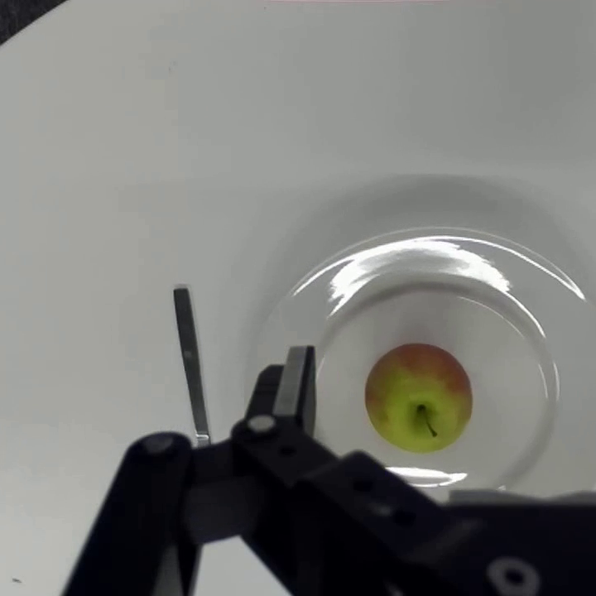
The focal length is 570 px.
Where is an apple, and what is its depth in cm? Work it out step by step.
Location: (418, 397)
Opposite edges: (406, 345), (430, 452)
Apparent span = sqrt((430 - 406)^2 + (452 - 345)^2) = 110 px
True span: about 6.6 cm
Distance from the camera = focal length * true span / apparent span = 570 * 6.6 / 110 = 34.2 cm
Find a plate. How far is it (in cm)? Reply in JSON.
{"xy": [503, 389], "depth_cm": 39.8}
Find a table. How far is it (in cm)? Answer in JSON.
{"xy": [41, 331], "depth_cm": 40.8}
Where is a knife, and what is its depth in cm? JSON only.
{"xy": [189, 357], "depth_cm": 40.6}
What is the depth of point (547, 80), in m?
0.356
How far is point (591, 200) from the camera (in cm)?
37.2
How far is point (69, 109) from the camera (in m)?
0.371
